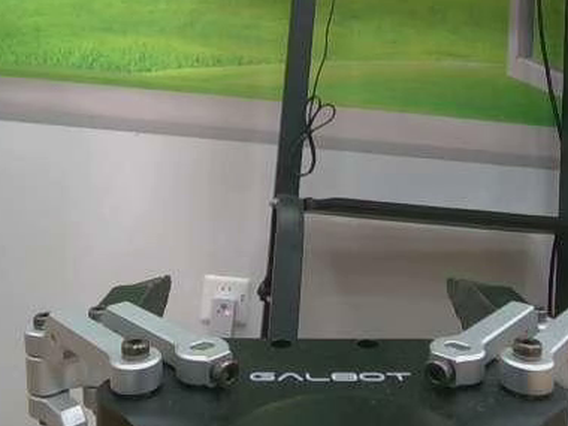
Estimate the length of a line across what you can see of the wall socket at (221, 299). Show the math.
Actual size ≈ 8.2 cm
Edges: (202, 298), (247, 302)
Size in pixels = √((247 − 202)² + (302 − 298)²) = 45 px
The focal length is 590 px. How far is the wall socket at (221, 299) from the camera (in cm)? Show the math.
Depth = focal length × actual size ÷ size in pixels = 590 × 8.2 ÷ 45 = 107.5 cm
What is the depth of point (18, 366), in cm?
102.2
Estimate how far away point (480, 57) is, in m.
1.15
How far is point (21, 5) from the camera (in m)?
1.11
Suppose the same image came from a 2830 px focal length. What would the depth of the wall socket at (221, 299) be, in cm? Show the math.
Depth = focal length × actual size ÷ size in pixels = 2830 × 8.2 ÷ 45 = 515.7 cm
